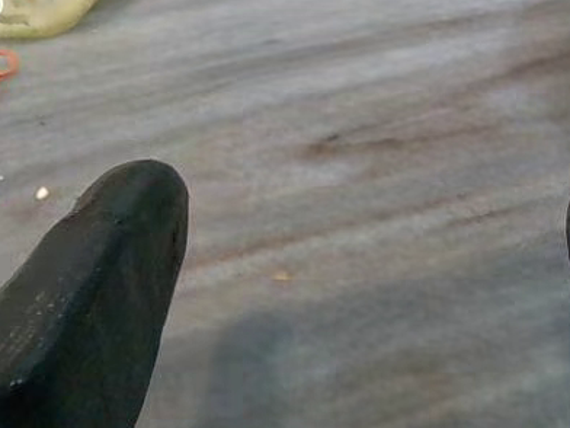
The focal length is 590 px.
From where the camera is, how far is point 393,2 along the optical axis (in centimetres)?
25.0

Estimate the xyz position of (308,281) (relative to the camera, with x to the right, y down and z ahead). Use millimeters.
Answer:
(6, 16, 140)

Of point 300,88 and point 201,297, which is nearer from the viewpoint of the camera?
point 201,297

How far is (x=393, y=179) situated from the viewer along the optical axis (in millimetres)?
163

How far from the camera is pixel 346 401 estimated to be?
0.384ft

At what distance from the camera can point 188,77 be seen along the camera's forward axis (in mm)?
218

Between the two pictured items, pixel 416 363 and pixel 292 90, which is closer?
pixel 416 363

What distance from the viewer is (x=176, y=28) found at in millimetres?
252

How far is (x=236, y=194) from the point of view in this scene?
0.166 metres

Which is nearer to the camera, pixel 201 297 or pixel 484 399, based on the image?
pixel 484 399

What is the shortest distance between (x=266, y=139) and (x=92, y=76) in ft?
0.282

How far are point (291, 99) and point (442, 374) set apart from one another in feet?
0.366

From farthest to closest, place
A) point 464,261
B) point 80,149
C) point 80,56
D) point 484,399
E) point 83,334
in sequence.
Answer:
point 80,56, point 80,149, point 464,261, point 484,399, point 83,334

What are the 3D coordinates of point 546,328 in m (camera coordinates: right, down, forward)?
(0.055, 0.024, 0.122)

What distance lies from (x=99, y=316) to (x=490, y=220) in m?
0.107

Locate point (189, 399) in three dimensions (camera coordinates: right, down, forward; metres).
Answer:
(-0.018, 0.036, 0.122)

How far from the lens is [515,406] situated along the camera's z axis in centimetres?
11.1

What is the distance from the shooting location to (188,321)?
136 millimetres

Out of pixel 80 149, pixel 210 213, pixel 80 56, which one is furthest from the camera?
pixel 80 56

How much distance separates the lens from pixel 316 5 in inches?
10.07

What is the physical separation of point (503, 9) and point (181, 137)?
146mm

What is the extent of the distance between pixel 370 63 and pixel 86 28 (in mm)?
132

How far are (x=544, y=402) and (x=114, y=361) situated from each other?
81mm
